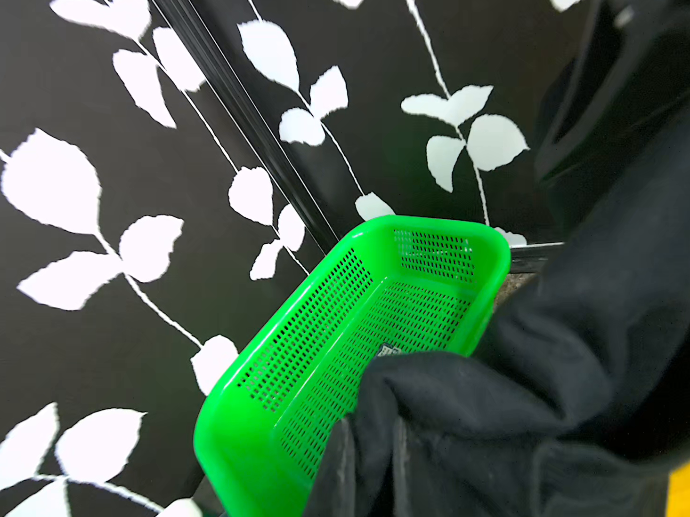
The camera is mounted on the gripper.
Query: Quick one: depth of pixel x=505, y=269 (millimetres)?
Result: Maybe 315 millimetres.
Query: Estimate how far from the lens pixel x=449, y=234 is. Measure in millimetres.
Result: That's 381 millimetres.
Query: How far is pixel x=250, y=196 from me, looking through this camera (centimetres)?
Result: Around 53.7 centimetres.
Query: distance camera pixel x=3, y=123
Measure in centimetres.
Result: Around 34.3 centimetres.
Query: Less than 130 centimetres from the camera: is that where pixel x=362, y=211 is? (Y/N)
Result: Y.
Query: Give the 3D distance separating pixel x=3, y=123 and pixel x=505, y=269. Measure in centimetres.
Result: Straight line: 51.8 centimetres.
